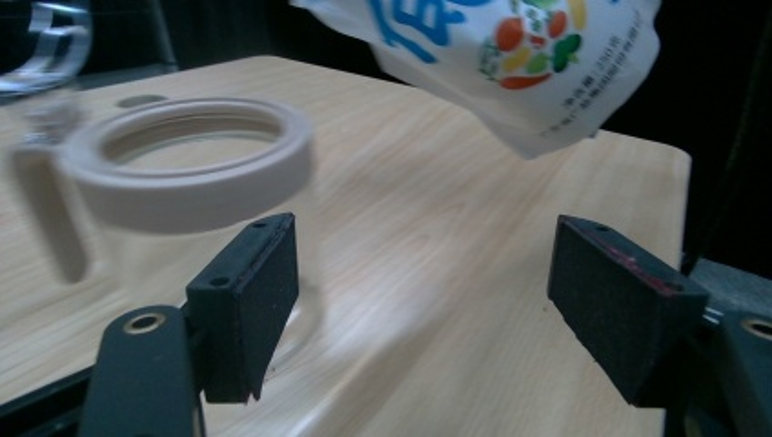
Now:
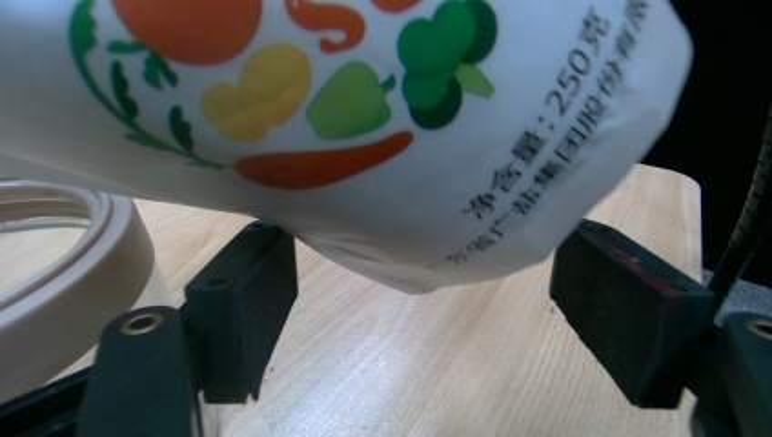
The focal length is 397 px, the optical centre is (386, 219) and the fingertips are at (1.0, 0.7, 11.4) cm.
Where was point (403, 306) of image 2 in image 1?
[452, 223]
